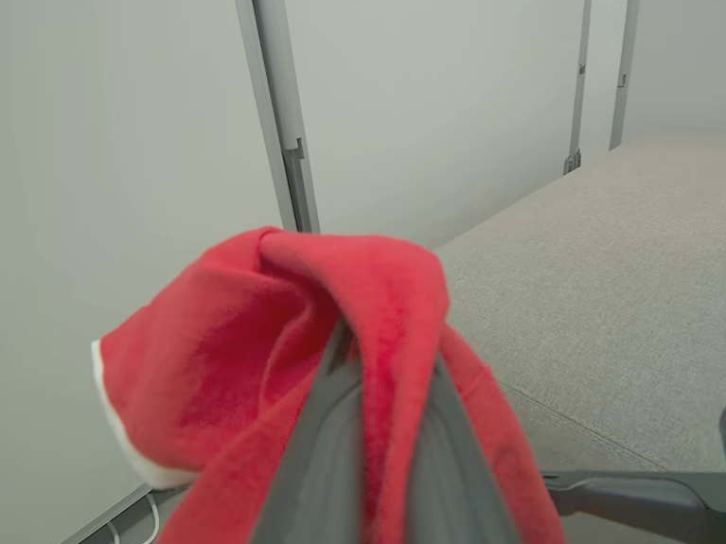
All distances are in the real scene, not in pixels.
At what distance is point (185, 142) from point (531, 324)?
1.609 ft

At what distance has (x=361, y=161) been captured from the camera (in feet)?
2.776

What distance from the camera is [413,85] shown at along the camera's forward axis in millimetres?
887

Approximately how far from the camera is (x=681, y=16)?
110.6cm

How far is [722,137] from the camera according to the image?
0.949 m

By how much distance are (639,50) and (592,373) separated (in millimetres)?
1225

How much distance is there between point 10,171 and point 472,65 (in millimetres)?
861

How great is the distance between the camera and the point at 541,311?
485 millimetres

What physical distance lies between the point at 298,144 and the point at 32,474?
1.896ft

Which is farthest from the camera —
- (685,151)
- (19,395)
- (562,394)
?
(685,151)

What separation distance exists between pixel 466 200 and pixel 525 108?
1.062ft

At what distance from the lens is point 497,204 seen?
1252 millimetres

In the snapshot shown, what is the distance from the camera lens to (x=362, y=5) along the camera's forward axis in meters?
0.751

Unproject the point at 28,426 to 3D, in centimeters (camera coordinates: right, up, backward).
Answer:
(-40.6, -18.8, -57.6)

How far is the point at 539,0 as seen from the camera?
110.8cm

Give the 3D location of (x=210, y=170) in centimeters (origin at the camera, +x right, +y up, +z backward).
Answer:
(-21.1, 14.2, -65.6)

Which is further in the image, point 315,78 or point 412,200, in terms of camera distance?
point 412,200

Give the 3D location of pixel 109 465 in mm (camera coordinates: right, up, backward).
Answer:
(-356, -273, -664)

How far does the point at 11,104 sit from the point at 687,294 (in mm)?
731

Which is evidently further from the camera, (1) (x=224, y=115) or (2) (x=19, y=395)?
(1) (x=224, y=115)

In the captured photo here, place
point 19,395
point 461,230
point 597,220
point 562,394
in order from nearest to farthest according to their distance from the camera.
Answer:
1. point 562,394
2. point 19,395
3. point 597,220
4. point 461,230

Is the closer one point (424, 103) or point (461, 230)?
point (424, 103)

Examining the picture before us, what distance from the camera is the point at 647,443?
351 millimetres
